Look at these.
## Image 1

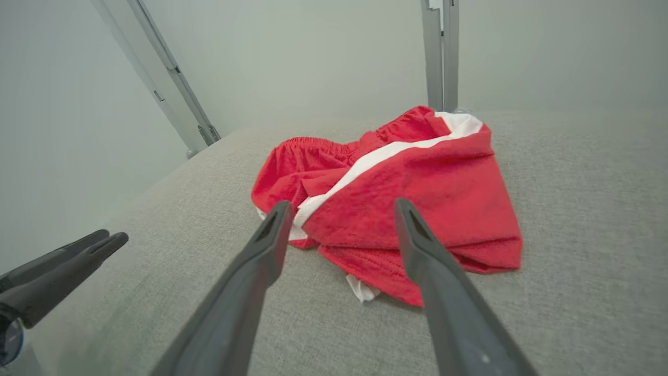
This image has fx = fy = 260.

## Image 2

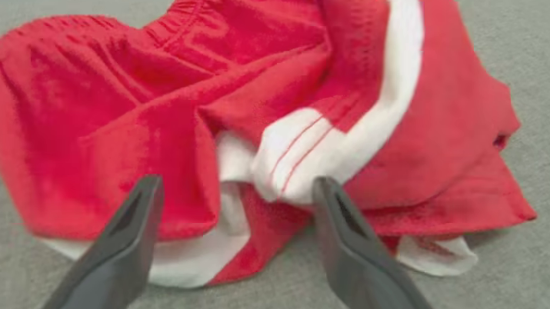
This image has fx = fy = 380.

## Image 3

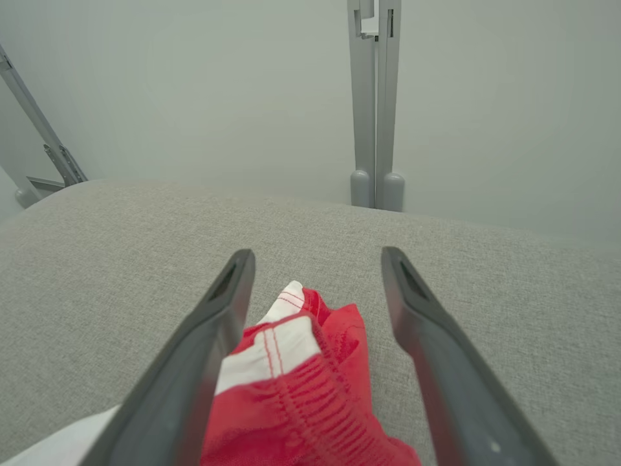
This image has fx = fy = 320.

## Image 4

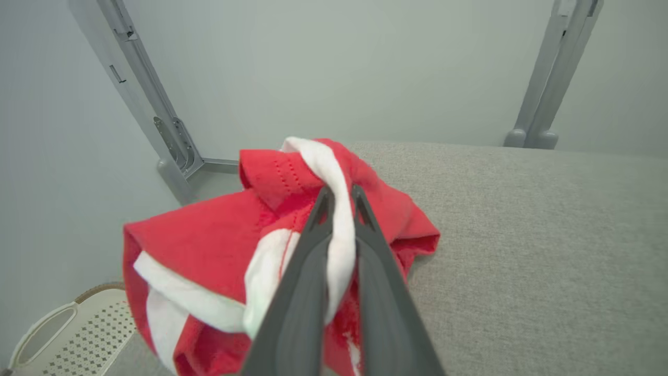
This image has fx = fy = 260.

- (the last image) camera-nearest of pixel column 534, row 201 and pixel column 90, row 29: Pixel column 534, row 201.
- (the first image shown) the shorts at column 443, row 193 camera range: 169 mm.
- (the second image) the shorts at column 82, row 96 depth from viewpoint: 123 mm.
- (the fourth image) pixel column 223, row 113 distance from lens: 757 mm.
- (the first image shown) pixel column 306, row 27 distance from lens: 696 mm.
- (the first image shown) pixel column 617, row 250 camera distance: 153 mm.
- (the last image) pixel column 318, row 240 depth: 78 mm.
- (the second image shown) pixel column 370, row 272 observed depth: 76 mm.
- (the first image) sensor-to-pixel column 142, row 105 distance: 782 mm.
